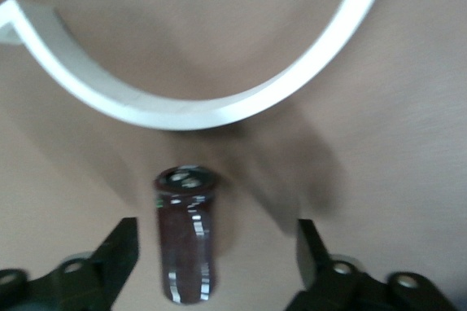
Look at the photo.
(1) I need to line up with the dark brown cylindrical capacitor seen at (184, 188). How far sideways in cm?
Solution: left: 1.3 centimeters
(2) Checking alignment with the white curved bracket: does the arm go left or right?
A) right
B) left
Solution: B) left
